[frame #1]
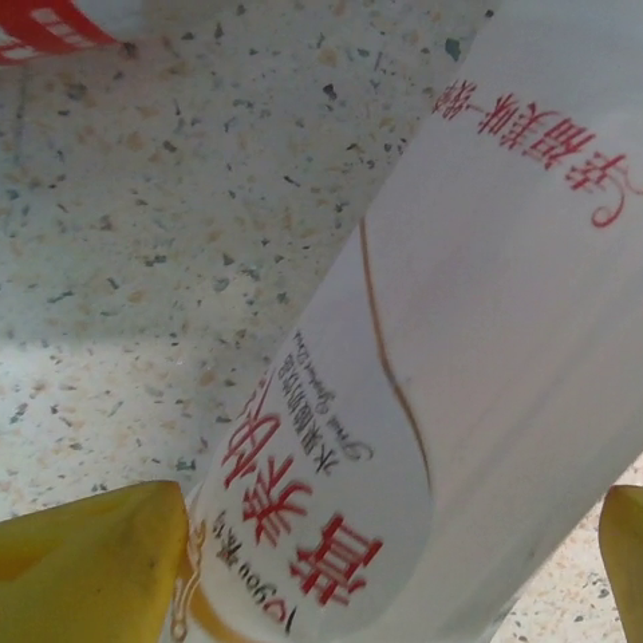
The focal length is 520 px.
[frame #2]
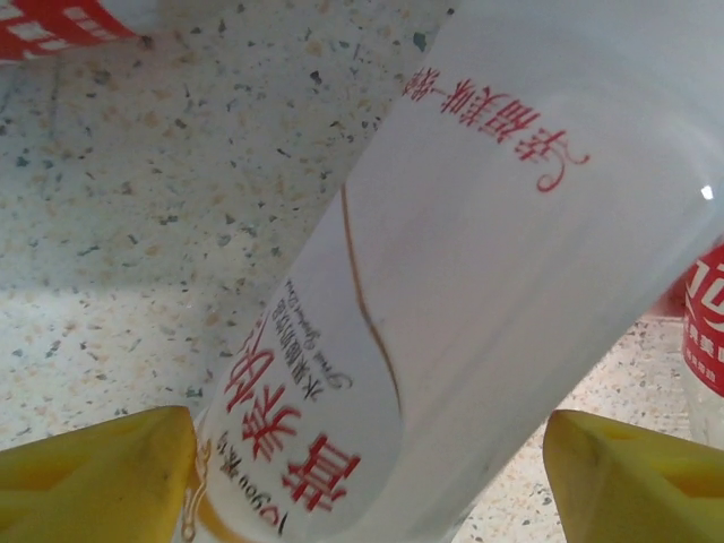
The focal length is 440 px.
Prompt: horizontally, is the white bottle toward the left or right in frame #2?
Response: Right

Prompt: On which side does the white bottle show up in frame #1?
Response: Right

